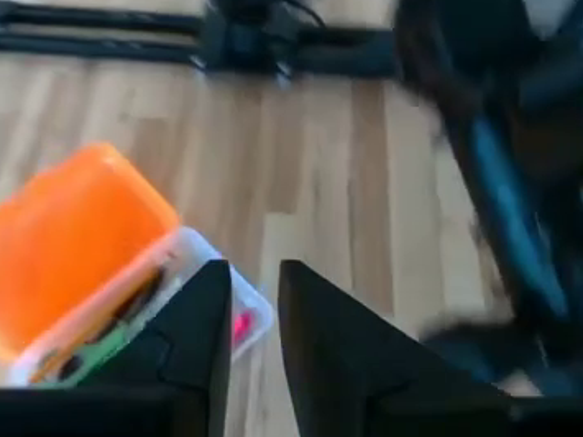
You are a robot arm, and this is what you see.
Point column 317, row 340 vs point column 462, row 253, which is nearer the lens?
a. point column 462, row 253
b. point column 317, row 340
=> b
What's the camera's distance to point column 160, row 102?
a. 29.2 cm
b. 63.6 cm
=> b
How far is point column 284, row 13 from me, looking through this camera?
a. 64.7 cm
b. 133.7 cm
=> a
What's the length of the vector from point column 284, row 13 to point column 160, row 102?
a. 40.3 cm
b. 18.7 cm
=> b
